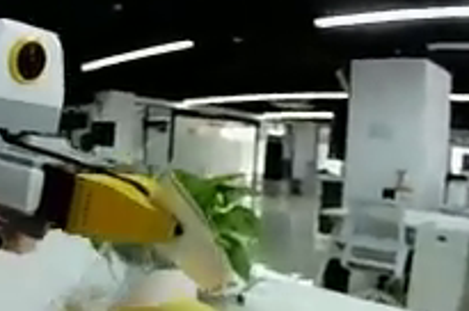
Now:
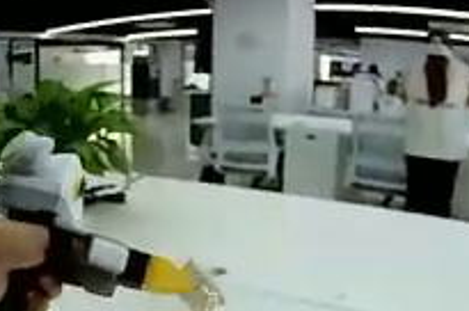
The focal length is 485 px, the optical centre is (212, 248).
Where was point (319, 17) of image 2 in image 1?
[453, 107]
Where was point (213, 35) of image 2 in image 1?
[348, 121]
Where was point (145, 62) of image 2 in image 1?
[279, 142]
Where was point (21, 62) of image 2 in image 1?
[156, 130]
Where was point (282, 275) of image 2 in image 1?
out of view
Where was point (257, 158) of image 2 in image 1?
[385, 257]
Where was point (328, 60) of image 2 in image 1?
[460, 153]
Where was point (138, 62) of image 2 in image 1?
[272, 141]
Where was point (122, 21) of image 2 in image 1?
[259, 99]
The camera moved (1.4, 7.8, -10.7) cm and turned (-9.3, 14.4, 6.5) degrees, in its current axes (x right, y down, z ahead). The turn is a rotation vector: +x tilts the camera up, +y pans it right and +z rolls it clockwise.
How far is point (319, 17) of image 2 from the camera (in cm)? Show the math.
Same point in image 1: (453, 107)
Lens distortion: too large to triangulate
Depth by eye ~ 583.2 cm
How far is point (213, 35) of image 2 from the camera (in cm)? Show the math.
Same point in image 1: (348, 121)
Lens distortion: too large to triangulate
Depth by eye ~ 558.9 cm
